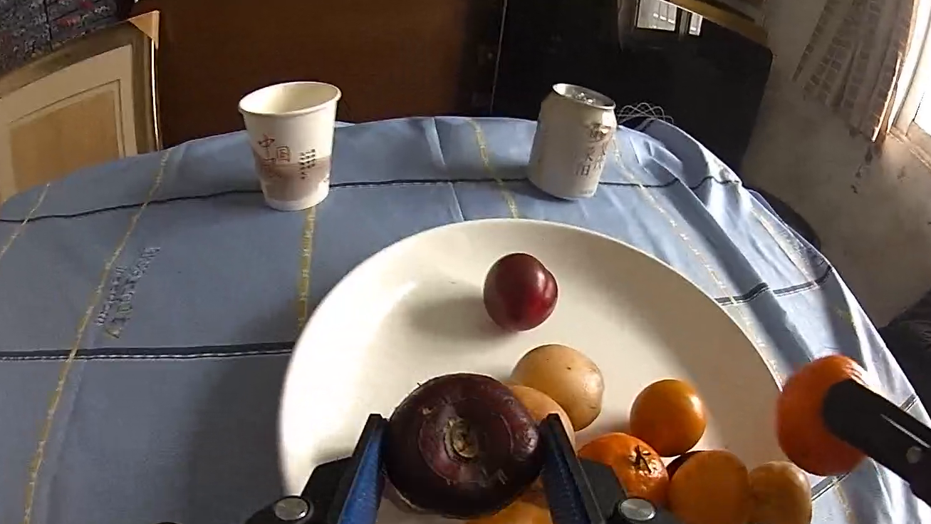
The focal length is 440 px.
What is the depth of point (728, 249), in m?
0.344
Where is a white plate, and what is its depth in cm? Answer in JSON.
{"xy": [403, 320], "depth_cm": 22.6}
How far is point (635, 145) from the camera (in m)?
0.459
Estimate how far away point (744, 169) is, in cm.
132.8
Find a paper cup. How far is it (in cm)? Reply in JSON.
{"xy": [288, 120], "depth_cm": 25.1}
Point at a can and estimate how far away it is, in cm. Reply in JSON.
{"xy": [573, 140], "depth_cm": 32.0}
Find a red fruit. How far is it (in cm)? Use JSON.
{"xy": [522, 291], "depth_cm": 22.0}
